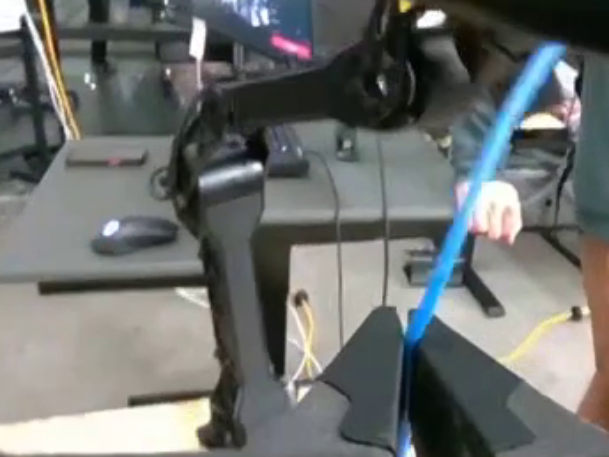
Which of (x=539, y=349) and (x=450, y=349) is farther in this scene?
(x=539, y=349)

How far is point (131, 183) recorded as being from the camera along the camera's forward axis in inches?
44.09

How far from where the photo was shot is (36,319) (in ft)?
7.412

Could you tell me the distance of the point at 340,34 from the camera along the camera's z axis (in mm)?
846

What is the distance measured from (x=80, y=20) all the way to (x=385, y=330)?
3556mm

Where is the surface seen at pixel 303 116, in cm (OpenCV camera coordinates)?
(0.0, -7.8, 40.0)

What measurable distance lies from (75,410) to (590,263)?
1568 mm

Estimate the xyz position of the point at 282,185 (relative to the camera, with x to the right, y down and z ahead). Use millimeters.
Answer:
(-34, -72, 952)

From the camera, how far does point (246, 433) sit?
1.929 feet

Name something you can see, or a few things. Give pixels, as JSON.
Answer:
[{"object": "blue cord", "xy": [482, 179]}]

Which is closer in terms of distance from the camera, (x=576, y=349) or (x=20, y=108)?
(x=576, y=349)

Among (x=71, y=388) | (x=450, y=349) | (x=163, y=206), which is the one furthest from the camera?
(x=71, y=388)

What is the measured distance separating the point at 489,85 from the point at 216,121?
242 mm

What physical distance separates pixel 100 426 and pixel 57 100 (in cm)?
191.1

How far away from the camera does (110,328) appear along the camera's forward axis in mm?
2224

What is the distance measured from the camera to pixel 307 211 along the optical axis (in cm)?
87.5

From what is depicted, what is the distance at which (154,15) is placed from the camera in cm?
333.5

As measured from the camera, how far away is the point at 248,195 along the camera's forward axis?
0.510m
